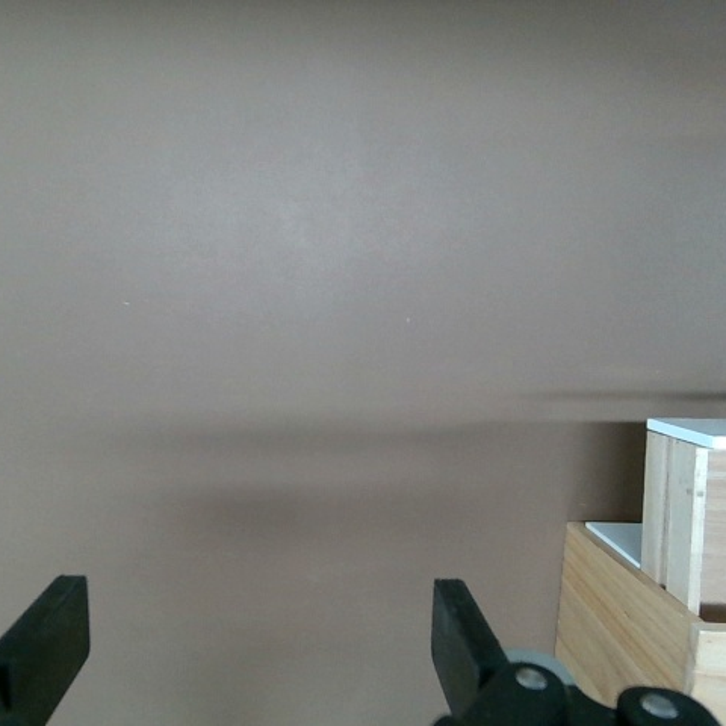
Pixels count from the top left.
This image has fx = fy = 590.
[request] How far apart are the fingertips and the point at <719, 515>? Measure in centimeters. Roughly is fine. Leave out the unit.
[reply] 43
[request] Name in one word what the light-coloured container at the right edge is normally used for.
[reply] Storage
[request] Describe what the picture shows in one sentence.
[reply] A plain grey-brown surface fills most of the view, with a light wooden box-like structure with white panels at the lower right and black gripper parts along the bottom edge.
